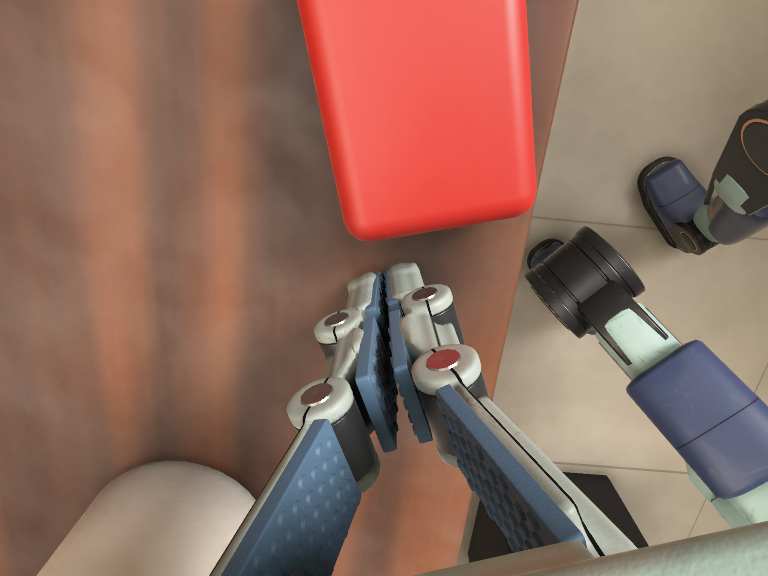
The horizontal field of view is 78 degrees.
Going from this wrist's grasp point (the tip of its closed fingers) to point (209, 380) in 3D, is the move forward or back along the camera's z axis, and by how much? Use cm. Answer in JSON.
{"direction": "forward", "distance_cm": 3.2}

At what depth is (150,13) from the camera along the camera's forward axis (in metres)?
0.151

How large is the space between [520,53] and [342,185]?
0.195 feet

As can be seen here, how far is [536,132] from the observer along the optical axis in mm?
164

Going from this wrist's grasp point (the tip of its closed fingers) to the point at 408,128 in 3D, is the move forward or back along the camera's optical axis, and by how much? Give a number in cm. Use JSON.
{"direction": "back", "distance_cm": 3.9}

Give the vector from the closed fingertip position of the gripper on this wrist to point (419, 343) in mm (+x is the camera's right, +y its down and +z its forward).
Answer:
(7, 4, -47)

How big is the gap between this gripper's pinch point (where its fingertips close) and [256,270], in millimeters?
56

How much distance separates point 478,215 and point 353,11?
6.4cm

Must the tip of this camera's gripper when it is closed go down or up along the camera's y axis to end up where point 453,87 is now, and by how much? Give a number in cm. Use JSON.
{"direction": "up", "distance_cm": 6.4}

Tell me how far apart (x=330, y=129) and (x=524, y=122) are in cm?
5.4

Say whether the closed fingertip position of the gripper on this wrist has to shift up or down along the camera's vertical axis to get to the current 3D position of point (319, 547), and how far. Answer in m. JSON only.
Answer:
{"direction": "down", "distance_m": 0.041}

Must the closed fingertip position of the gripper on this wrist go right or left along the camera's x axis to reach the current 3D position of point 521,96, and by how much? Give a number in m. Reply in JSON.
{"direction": "right", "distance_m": 0.035}

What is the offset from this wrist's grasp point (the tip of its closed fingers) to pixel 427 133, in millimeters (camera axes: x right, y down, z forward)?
(9, -53, -39)

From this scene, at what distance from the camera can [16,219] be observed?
0.577 ft

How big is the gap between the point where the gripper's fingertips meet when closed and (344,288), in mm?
26

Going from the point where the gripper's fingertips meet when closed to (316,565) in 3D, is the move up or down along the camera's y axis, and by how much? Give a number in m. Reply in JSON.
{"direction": "down", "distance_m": 0.043}

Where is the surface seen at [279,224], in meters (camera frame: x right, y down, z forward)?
(-0.039, -0.024, 0.177)

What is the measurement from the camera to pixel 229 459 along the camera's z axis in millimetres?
218

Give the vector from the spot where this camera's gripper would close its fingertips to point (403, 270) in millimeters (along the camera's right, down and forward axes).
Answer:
(4, -17, 2)

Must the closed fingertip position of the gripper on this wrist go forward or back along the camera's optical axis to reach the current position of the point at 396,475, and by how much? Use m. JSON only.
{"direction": "forward", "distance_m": 0.051}
